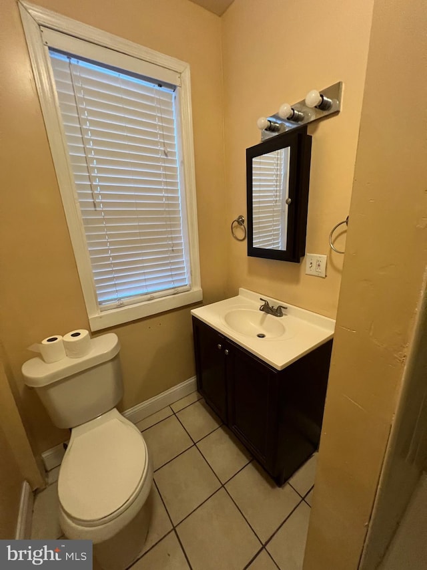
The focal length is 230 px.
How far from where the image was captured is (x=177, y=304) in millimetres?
1626

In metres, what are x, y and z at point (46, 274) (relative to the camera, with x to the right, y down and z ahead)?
(-0.87, -0.05, 1.17)

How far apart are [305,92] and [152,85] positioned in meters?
0.86

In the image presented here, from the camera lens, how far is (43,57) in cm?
100

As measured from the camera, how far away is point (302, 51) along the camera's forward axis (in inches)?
42.5

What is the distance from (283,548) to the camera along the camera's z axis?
3.28 ft

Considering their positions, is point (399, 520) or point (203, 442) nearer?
point (399, 520)

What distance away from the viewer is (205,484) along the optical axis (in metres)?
1.26

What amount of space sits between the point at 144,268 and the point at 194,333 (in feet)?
1.84

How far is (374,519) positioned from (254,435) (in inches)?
29.4

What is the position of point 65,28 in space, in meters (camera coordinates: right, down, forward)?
(-0.67, -1.16, 1.02)

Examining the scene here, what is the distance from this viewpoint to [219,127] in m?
1.60

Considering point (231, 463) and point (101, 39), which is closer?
point (101, 39)

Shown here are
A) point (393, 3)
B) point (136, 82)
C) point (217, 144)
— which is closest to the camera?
point (393, 3)

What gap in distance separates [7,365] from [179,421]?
3.63 ft

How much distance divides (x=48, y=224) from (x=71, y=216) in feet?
0.37

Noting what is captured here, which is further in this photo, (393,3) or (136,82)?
(136,82)

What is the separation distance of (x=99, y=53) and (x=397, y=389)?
5.84 ft

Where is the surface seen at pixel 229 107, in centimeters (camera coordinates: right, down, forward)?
(11, -121, 154)

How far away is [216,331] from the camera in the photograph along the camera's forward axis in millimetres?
1328

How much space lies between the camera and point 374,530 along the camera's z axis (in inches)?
23.0

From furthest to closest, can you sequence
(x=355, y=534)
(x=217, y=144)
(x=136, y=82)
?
(x=217, y=144), (x=136, y=82), (x=355, y=534)

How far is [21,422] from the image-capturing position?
1.11 meters
